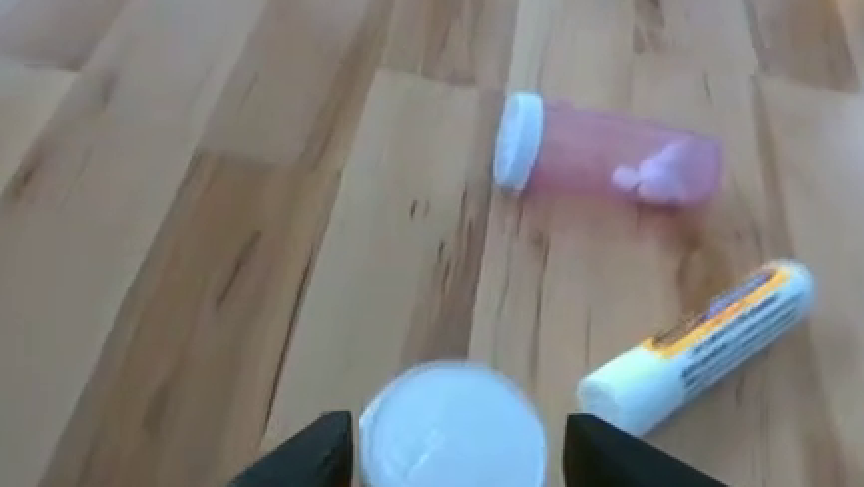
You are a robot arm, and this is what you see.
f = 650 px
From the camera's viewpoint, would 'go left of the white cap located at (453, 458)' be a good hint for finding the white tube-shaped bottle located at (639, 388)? No
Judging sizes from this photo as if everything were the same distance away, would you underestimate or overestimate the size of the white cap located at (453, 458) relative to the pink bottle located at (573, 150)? Overestimate
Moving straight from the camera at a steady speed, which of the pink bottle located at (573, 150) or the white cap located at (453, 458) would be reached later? The pink bottle
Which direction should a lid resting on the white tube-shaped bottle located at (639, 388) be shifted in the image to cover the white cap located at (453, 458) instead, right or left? Left
